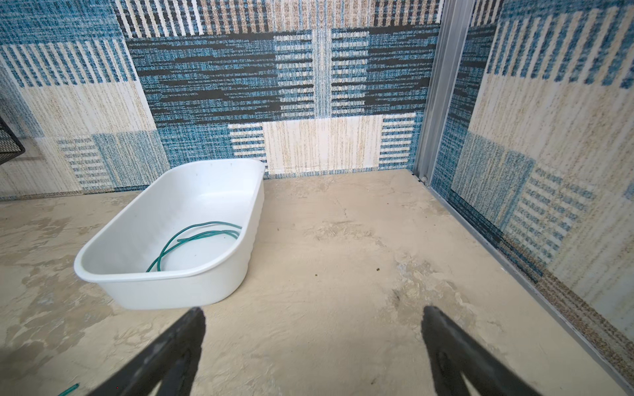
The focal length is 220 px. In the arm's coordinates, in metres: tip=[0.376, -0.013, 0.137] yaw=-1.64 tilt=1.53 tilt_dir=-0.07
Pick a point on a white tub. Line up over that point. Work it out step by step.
White tub: at (192, 291)
Where the gripper would land: below the picture
Offset right in the picture ~ -0.117 m
Offset up in the picture ~ 0.089 m
Picture right, in the arm's axes = (cos(yaw), sin(yaw)) = (cos(-1.64), sin(-1.64)) = (-0.069, -0.998)
Picture up, in the arm's axes = (-sin(yaw), cos(yaw)) = (0.998, -0.069)
Move = offset right * picture right + offset up * picture up = -0.117 * (-0.069, -0.998) + 0.089 * (0.998, -0.069) = (0.097, 0.111) m
Goal = tip + move = (0.376, -0.013) + (0.097, 0.111) = (0.473, 0.098) m
Distance to move = sqrt(0.097**2 + 0.111**2) = 0.147 m
Lined up already (within 0.02 m)? 0.147 >= 0.02, so no
